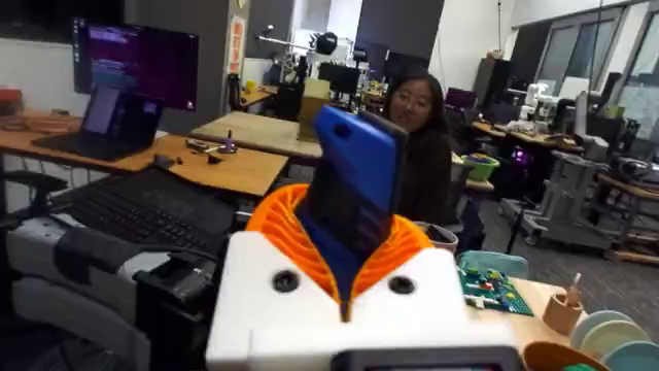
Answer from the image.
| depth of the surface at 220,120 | 2.63 m |
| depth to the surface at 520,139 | 4.36 m |
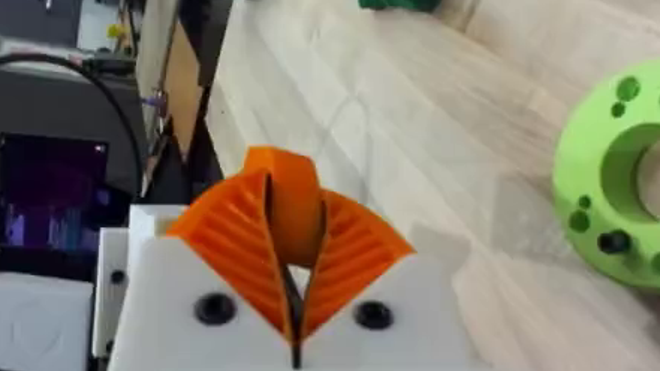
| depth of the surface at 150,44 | 2.51 m |
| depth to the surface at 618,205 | 0.23 m |
